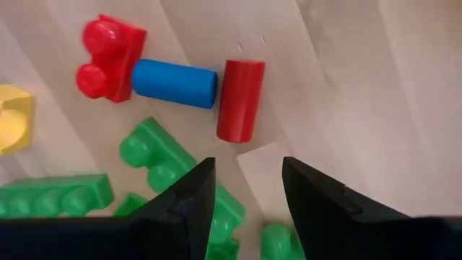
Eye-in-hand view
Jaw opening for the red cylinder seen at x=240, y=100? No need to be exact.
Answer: 3 cm
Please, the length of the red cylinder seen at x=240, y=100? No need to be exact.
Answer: 6 cm
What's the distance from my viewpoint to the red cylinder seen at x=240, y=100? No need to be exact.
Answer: 17 cm
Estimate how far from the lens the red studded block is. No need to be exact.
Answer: 17 cm
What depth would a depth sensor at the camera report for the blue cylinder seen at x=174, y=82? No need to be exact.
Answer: 17 cm
